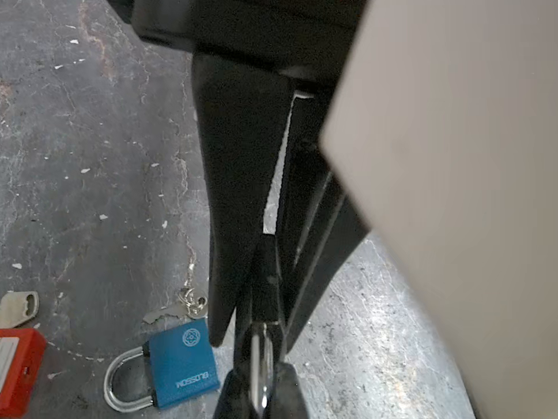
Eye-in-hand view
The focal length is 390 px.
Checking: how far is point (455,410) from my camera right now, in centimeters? 23.8 cm
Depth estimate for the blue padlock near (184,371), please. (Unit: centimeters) 22.2 cm
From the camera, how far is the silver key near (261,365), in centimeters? 8.8 cm
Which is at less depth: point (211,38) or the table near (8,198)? Point (211,38)
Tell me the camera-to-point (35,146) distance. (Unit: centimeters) 32.4 cm
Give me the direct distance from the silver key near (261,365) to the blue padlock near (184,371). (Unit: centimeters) 15.2 cm
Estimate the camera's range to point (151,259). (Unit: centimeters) 27.3 cm
